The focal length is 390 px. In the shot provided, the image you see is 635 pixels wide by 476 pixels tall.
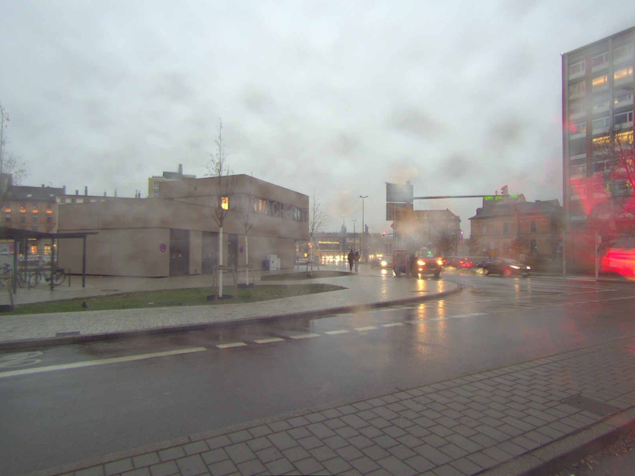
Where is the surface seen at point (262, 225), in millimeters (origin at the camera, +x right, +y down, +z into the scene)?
(-4874, -1044, 33960)

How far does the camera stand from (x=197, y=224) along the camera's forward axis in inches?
1022

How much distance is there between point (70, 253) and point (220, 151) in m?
18.3

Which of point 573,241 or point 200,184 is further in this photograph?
point 573,241

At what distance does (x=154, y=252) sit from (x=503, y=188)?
79.6 feet

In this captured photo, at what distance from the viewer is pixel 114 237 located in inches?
939

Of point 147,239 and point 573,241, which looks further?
point 573,241

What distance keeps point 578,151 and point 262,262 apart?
2664 inches

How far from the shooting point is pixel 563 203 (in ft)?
245

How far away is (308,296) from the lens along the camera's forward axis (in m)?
12.5

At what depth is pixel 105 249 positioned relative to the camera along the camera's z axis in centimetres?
2407

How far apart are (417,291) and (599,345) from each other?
1934cm

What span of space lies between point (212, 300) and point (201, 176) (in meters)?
23.2

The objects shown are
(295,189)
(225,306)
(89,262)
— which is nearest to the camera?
(225,306)

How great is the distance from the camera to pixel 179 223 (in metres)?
23.9

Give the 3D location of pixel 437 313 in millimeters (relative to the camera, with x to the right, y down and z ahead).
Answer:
(2764, 1669, 9116)

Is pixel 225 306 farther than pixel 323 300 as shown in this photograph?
No

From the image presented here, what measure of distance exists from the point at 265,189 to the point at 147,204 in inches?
507

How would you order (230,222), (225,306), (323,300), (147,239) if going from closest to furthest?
(225,306), (323,300), (147,239), (230,222)

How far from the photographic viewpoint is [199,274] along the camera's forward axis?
2390 centimetres

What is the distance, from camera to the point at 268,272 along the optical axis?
90.2 ft

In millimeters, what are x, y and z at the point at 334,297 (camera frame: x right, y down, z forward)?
(512, 1749, 11888)

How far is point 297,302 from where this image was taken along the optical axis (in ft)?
34.8
